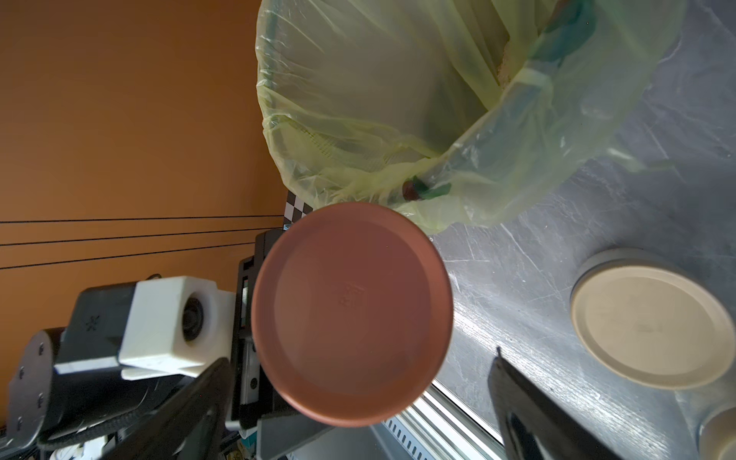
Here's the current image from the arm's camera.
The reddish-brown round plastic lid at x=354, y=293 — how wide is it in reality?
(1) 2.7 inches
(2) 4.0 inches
(1) 2.7 inches
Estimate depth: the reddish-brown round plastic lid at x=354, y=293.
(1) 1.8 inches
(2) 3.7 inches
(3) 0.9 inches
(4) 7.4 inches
(2) 3.7 inches
